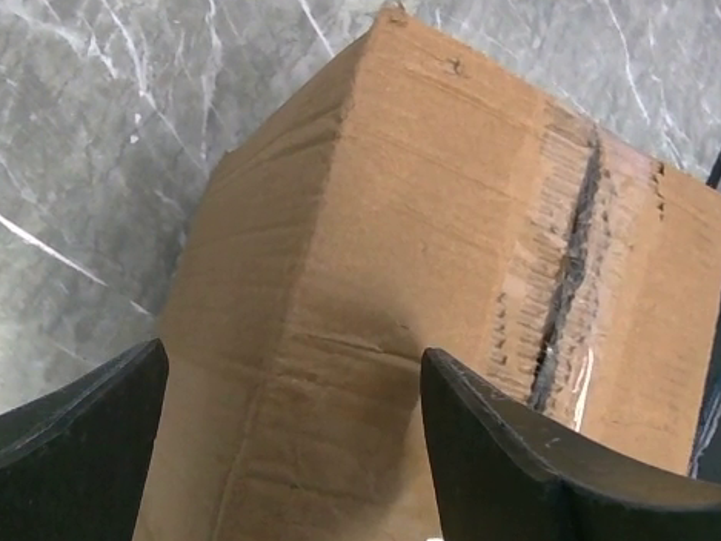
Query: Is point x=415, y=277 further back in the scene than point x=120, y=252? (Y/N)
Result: N
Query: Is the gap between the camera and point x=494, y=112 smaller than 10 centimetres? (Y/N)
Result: N
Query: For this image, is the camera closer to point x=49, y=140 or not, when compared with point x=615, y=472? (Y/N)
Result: N
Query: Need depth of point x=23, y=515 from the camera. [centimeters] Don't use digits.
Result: eight centimetres
